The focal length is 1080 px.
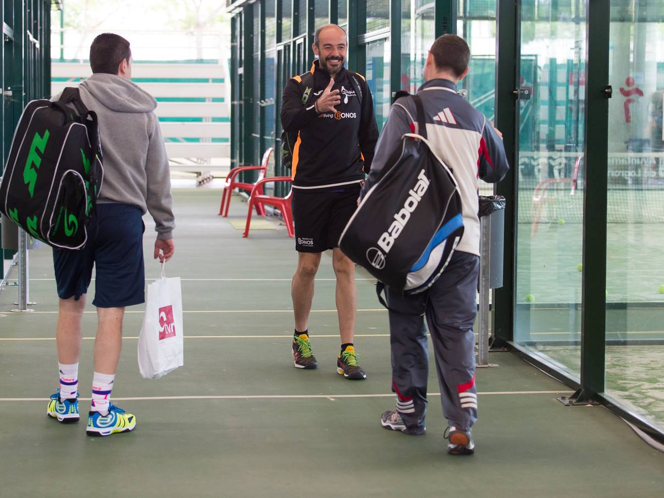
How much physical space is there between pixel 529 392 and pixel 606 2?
5.99 ft

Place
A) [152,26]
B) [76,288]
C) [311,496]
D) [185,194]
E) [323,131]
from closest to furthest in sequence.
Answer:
[311,496] → [76,288] → [323,131] → [185,194] → [152,26]

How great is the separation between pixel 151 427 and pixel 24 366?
55.9 inches

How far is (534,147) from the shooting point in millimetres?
5783

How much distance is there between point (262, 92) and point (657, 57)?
1291cm

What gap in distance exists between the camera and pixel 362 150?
5.44m

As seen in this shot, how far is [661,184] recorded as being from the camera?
5.43 meters

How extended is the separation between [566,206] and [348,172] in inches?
44.5

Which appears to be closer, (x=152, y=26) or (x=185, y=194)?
(x=185, y=194)

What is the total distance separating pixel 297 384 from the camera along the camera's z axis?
17.2 ft

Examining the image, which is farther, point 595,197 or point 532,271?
point 532,271

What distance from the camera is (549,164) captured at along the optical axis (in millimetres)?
5627

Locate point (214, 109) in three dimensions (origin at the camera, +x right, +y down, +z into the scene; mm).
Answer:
(-2748, -3281, 25430)

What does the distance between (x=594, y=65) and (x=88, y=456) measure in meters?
2.74

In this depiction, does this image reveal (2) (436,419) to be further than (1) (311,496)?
Yes

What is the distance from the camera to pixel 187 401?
4885 mm

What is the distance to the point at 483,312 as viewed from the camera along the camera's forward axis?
564cm

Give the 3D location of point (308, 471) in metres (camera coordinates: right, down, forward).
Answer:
(-0.08, 0.80, 3.88)

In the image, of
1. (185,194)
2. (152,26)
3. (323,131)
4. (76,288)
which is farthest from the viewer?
(152,26)

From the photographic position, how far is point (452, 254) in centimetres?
398

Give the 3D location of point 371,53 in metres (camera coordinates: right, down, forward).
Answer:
(0.37, -1.84, 10.18)

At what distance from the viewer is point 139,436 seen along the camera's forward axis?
4.27 m

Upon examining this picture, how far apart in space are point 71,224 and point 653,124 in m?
2.94
